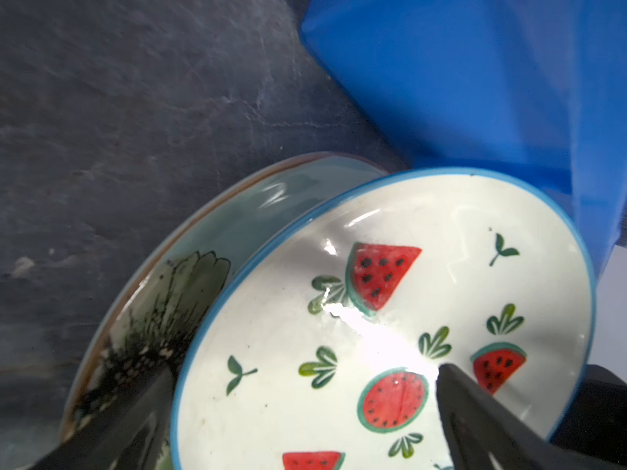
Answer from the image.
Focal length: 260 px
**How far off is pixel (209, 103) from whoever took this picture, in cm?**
Maybe 9.2 cm.

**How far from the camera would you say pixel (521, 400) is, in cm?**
Maybe 15.1 cm.

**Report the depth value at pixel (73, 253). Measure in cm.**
About 7.8 cm.

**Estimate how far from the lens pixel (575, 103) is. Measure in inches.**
Close to 2.7 in.

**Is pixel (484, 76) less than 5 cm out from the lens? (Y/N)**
N

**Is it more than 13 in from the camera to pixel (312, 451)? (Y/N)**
N

